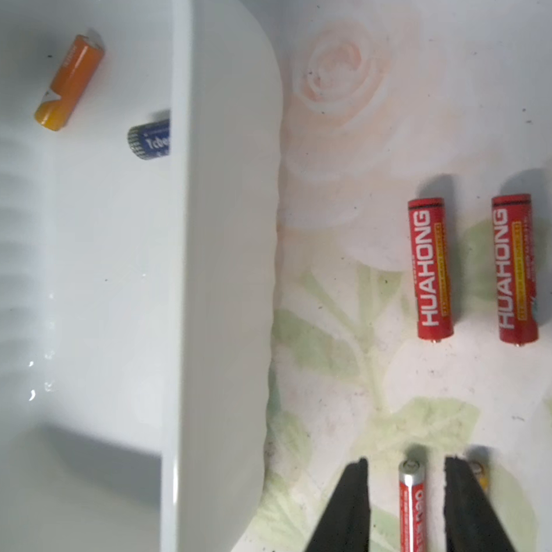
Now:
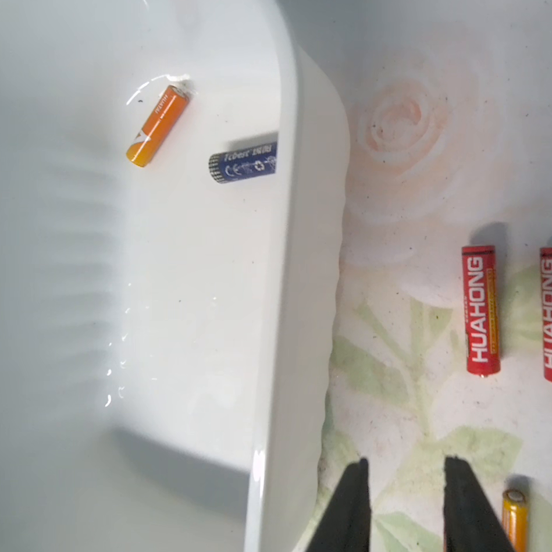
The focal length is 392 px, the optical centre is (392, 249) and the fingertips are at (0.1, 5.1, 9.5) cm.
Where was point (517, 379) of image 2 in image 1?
[473, 344]
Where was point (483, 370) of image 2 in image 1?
[435, 334]
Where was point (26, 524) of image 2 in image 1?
out of view
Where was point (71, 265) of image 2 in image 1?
out of view
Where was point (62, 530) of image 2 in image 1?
out of view
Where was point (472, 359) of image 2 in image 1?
[422, 324]
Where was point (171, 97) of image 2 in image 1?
[81, 48]
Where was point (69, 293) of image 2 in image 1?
out of view
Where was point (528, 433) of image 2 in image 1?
[486, 400]
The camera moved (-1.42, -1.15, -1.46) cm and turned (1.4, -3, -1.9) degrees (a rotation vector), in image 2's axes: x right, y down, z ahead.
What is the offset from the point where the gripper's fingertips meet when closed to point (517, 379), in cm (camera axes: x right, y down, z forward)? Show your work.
In image 1: (473, 344)
Lens distortion: small
With the camera's turn undone = (473, 344) rotated by (-1.4, 3, 1.9) degrees = (492, 358)
Shift in x = 492 - 517 = -25 px
Pixels from centre = 492 - 392 = 100 px
Depth = (focal length * move right - pixels from centre * move ahead) / shift = (392 * (-1.42) - 100 * (-1.46)) / (-25) = (-556.64 - (-146)) / (-25) = -410.64 / (-25) = 16.4 cm
Right of the camera ~ 5.2 cm
Down from the camera ~ 5.1 cm
From the fingertips = (right, down, depth) - fingertips = (5.2, 5.1, 16.4) - (0.1, 5.1, 9.5) = (5.1, 0.0, 6.9) cm
Between the fingers? no
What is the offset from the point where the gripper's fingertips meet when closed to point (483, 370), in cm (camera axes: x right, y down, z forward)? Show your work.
In image 1: (435, 334)
Lens distortion: small
With the camera's turn undone = (435, 334) rotated by (-1.4, 3, 1.9) degrees = (453, 346)
Shift in x = 453 - 483 = -30 px
Pixels from centre = 453 - 392 = 61 px
Depth = (focal length * move right - pixels from centre * move ahead) / shift = (392 * (-1.42) - 61 * (-1.46)) / (-30) = (-556.64 - (-89.06)) / (-30) = -467.58 / (-30) = 15.6 cm
Right of the camera ~ 3.6 cm
Down from the camera ~ 4.5 cm
From the fingertips = (right, down, depth) - fingertips = (3.6, 4.5, 15.6) - (0.1, 5.1, 9.5) = (3.5, -0.6, 6.1) cm
Between the fingers? no
